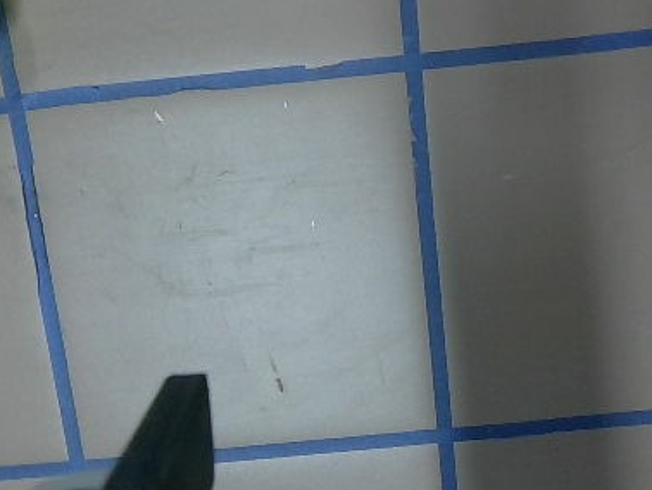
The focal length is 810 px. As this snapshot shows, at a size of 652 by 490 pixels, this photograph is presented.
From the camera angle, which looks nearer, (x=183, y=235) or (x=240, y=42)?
(x=240, y=42)

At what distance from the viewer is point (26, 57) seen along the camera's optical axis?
1.591 feet

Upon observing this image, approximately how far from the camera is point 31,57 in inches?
19.09

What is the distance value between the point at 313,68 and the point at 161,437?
372 millimetres

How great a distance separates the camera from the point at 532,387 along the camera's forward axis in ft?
1.67

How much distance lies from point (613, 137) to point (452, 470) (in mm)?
236

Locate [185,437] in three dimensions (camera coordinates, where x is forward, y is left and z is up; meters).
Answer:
(0.132, 0.022, -0.030)

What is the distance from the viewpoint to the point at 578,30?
0.45 metres

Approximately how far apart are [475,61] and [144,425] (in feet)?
1.24

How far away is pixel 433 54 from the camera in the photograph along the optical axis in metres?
0.46

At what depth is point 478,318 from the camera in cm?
50.1

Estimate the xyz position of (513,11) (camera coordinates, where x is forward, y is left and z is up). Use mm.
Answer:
(453, -108, 135)

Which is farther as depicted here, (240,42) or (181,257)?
(181,257)

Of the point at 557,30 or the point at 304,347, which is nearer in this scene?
the point at 557,30

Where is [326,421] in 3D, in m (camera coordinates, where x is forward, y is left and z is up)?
(0.527, -0.001, -0.113)

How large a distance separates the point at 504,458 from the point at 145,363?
0.779 ft

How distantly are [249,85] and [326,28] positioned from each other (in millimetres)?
57

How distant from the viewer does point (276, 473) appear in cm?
53.9

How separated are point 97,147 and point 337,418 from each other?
0.23m

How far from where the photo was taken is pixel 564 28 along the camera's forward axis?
453 mm

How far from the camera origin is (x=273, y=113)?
0.48 meters
